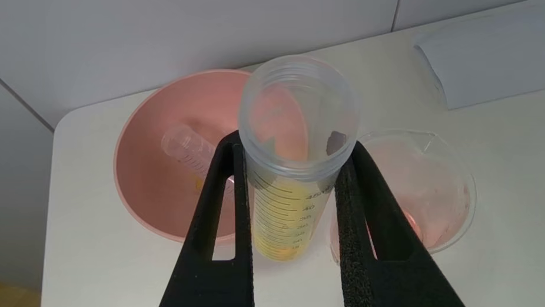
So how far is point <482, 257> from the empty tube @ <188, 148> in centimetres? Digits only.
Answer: 25
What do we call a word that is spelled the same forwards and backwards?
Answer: A word spelled the same forwards and backwards is called a palindrome.
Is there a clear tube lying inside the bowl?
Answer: Yes, a small clear tube is lying inside the bowl.
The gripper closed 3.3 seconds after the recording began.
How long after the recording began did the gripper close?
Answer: The gripper closed 3.3 seconds after the recording began.
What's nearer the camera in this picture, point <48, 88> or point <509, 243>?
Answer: point <509, 243>
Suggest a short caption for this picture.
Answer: Gripper holding a clear graduated tube
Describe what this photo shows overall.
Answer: A black two-fingered gripper holds a clear plastic tube with yellow graduation marks above a white table. Behind it are a pink bowl with a smaller clear tube inside and a clear beaker containing something reddish. A pale folded sheet or cloth lies near the top right corner.
